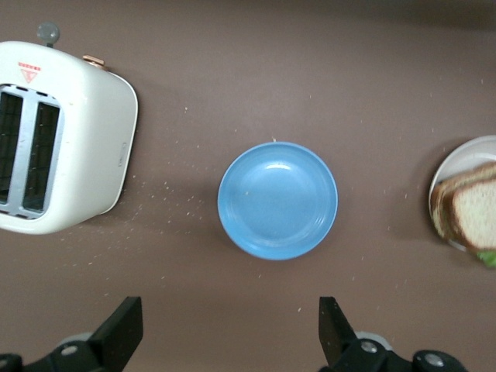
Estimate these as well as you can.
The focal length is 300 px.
Tell me the width of the blue plate seen at 277,199 in the real world. 19.9 cm
Which is closer to where the photo was taken from, the blue plate seen at 277,199 or the toaster seen at 70,111? the toaster
